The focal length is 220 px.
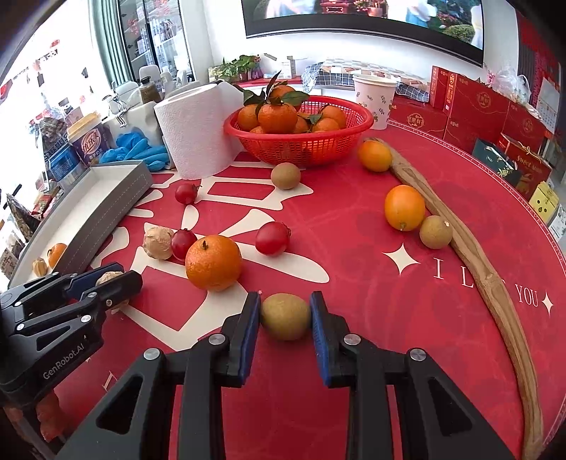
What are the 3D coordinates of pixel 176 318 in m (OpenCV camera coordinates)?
(-0.073, 0.051, 0.127)

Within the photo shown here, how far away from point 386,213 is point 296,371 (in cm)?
12.5

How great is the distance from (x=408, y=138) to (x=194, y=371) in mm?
367

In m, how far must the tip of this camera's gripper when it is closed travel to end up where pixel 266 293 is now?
0.01

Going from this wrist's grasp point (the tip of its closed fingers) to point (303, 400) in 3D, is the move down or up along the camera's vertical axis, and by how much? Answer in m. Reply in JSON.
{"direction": "down", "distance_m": 0.046}

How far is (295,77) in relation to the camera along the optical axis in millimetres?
1326

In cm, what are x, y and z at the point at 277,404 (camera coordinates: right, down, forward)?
(-0.4, 8.5, 9.1)

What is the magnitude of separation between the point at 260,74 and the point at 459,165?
1830mm

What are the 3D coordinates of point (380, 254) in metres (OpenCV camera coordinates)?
(0.068, 0.009, 0.146)

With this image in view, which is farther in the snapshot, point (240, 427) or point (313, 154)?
point (313, 154)

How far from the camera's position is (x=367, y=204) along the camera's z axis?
180 millimetres

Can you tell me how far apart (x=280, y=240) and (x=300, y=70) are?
179.2 centimetres

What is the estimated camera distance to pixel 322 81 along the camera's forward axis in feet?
3.67

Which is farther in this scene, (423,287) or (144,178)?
(144,178)

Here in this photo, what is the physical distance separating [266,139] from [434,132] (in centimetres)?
127.8

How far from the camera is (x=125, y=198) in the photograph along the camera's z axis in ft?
0.64

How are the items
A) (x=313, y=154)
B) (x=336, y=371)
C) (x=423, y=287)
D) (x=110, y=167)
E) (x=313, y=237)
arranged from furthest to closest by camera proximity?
(x=110, y=167), (x=313, y=154), (x=313, y=237), (x=423, y=287), (x=336, y=371)

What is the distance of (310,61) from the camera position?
1245mm

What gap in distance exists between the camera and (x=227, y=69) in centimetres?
136.7

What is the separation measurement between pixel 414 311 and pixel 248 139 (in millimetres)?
195

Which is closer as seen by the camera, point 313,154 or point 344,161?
point 313,154

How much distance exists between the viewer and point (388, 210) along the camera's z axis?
0.15 metres

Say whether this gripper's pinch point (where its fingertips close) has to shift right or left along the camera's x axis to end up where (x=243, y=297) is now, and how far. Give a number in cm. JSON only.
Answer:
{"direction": "left", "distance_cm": 2.8}

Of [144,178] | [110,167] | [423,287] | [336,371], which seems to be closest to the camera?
[336,371]

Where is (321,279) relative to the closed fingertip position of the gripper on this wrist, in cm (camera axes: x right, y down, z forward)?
(2.2, -1.3, 0.9)

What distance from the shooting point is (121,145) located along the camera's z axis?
263 millimetres

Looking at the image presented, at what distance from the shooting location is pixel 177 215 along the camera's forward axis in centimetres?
19.4
